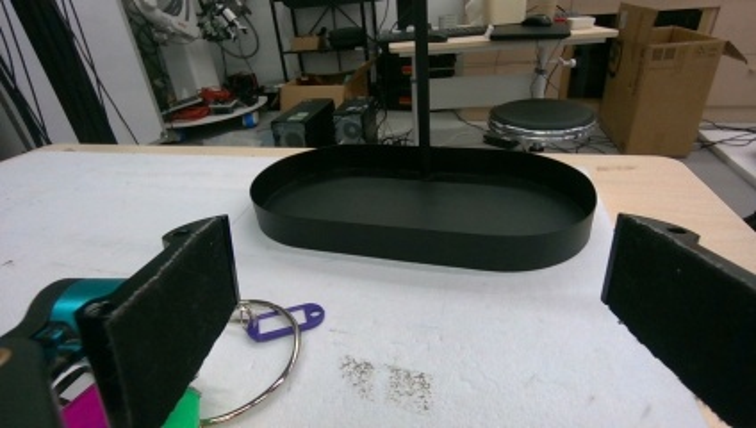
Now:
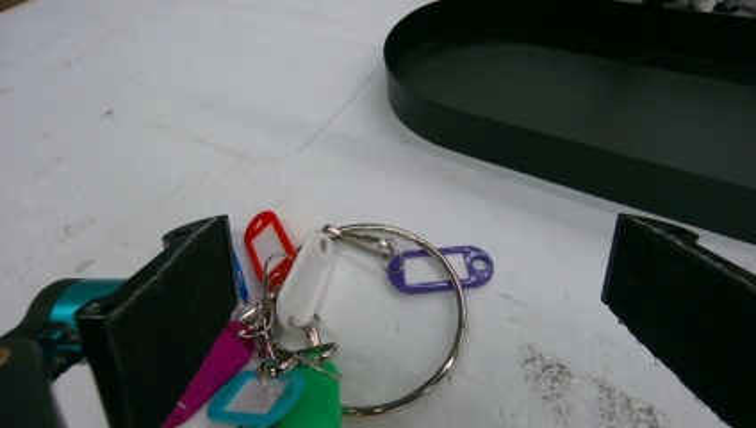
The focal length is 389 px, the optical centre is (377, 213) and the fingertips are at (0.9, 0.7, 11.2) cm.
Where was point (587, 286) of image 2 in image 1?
[388, 314]
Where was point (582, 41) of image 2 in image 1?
[397, 171]
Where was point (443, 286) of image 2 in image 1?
[287, 331]
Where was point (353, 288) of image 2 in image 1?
[221, 346]
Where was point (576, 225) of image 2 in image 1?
[384, 279]
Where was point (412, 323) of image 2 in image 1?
[263, 360]
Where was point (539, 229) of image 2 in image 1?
[359, 285]
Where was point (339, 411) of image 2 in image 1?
[197, 421]
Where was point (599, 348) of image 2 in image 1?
[393, 348]
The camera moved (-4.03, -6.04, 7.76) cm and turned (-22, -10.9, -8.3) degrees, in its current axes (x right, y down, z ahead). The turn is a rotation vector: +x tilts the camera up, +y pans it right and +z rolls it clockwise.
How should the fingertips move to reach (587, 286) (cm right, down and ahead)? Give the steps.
In image 1: (388, 314)
Lens distortion: small
Corrected for the turn = (388, 314) rotated by (22, 10.9, 8.3) degrees = (459, 169)
Parallax in x = 459 - 587 = -128 px
Pixels from centre = 459 - 377 = 82 px
Depth = (focal length * move right - pixels from centre * move ahead) / parallax = (389 * (-4.03) - 82 * 7.76) / (-128) = (-1567.67 - 636.32) / (-128) = -2203.99 / (-128) = 17.2 cm
Right of the camera = (x - centre x) * depth / focal length = (587 - 377) * 17.2 / 389 = 9.3 cm
Down from the camera = (y - centre y) * depth / focal length = (286 - 213) * 17.2 / 389 = 3.2 cm
From the fingertips = (right, down, depth) - fingertips = (9.3, 3.2, 17.2) - (0.9, 0.7, 11.2) = (8.4, 2.5, 6.0) cm
Between the fingers? no
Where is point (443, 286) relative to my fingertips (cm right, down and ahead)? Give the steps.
In image 1: (287, 331)
Lens distortion: small
Corrected for the turn = (287, 331) rotated by (22, 10.9, 8.3) degrees = (360, 169)
Parallax in y = 169 - 286 = -117 px
Pixels from centre = 169 - 213 = -44 px
Depth = (focal length * move down - pixels from centre * move ahead) / parallax = (389 * (-6.04) - (-44) * 7.76) / (-117) = (-2349.56 - (-341.44)) / (-117) = -2008.12 / (-117) = 17.2 cm
Right of the camera = (x - centre x) * depth / focal length = (443 - 377) * 17.2 / 389 = 2.9 cm
Down from the camera = (y - centre y) * depth / focal length = (286 - 213) * 17.2 / 389 = 3.2 cm
From the fingertips = (right, down, depth) - fingertips = (2.9, 3.2, 17.2) - (0.9, 0.7, 11.2) = (2.0, 2.5, 6.0) cm
Between the fingers? no
